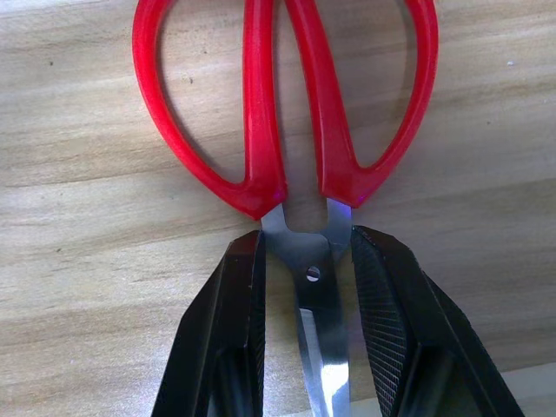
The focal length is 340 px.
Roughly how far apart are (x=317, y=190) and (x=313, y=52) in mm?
40

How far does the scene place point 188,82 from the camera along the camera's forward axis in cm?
10.3

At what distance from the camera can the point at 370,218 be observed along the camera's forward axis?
101 millimetres

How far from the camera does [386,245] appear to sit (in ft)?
0.286

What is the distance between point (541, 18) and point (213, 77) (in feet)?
0.348

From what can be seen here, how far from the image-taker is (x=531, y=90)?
10.7 cm

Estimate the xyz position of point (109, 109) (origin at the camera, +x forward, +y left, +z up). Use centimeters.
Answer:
(10.3, 5.0, 3.1)

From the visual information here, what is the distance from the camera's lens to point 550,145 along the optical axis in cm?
10.7

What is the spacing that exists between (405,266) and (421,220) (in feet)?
0.107

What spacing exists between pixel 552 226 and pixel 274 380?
0.099 meters

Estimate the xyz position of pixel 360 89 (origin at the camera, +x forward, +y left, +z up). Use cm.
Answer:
(10.4, -2.6, 3.7)

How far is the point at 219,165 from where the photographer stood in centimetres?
10.3

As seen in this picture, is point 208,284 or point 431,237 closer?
point 208,284

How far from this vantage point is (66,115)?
103 millimetres

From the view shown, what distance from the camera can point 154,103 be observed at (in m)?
0.100

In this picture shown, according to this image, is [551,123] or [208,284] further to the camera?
[551,123]

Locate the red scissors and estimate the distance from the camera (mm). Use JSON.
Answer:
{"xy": [262, 113], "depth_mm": 96}
